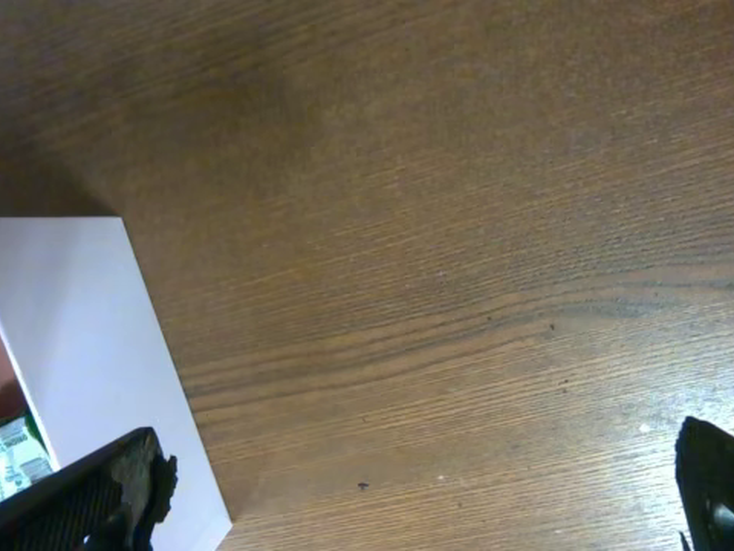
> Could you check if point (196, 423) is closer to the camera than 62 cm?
yes
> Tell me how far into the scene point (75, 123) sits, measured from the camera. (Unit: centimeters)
28.2
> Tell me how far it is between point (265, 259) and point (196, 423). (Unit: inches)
4.1
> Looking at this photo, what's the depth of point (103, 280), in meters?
0.256
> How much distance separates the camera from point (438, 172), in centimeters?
25.0
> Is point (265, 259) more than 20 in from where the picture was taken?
no
